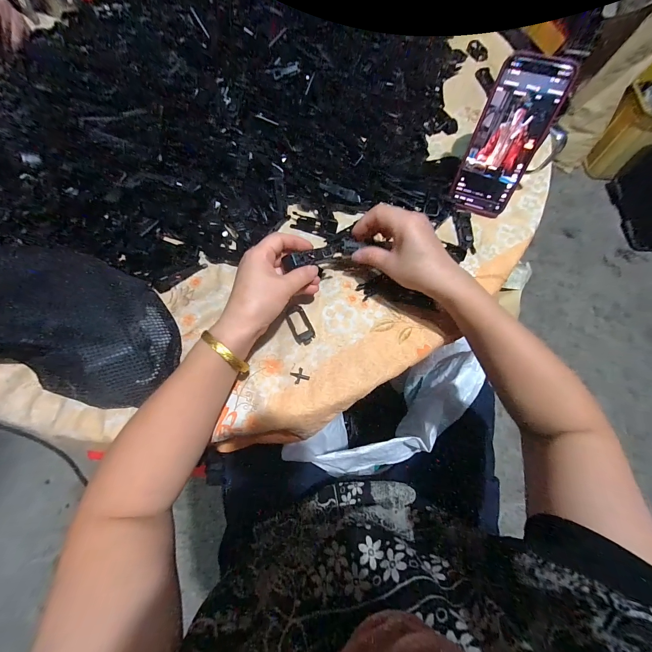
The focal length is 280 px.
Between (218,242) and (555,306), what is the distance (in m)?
1.247

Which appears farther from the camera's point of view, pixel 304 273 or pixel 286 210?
pixel 286 210

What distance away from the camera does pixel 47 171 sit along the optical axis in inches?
13.01

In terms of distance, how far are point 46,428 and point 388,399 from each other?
726 mm

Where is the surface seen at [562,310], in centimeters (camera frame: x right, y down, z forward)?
(89.4, -6.0, 107.4)

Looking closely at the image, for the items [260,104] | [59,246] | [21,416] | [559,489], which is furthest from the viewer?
[260,104]

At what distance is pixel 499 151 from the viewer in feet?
1.161

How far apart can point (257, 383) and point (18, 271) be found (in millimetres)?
308

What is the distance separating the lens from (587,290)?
3.625 ft

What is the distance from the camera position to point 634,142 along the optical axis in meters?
1.018

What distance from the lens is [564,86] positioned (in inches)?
11.97

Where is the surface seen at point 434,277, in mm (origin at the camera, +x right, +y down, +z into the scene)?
(107, -48, 281)

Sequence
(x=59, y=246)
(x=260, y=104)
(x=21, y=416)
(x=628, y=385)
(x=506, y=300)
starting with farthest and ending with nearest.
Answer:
(x=628, y=385), (x=506, y=300), (x=260, y=104), (x=59, y=246), (x=21, y=416)

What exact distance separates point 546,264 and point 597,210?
31.7 centimetres

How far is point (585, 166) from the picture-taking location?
1206 mm

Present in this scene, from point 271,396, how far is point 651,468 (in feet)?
5.228

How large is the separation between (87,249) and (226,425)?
0.282 metres

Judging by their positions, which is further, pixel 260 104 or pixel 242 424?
pixel 260 104

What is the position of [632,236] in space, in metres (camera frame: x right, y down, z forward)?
(1.141, -0.335, 1.059)

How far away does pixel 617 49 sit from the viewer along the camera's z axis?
95.2 cm

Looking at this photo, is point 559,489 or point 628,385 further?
point 628,385

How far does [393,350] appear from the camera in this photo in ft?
1.097

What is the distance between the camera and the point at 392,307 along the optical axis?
13.91 inches
